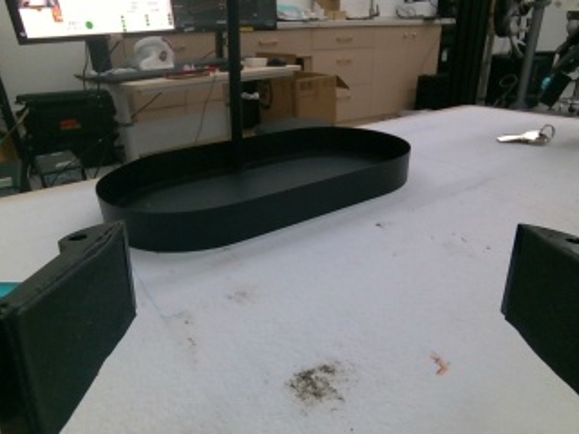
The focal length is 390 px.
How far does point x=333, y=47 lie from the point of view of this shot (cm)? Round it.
The camera is separated from point x=333, y=47 by 288 centimeters.
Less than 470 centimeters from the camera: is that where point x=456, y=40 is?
Yes.
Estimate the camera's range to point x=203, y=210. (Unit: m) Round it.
The estimated depth of point x=203, y=210 from the camera is 0.26 meters.
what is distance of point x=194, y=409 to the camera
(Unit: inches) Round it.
Point x=194, y=409 lies at roughly 6 inches from the camera.
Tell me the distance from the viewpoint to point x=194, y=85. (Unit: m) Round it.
Along the camera's viewing axis, point x=194, y=85 is 1.46 meters out.
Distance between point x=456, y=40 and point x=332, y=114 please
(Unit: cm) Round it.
distance from point x=456, y=40 to point x=332, y=114 is roughly 122 centimeters
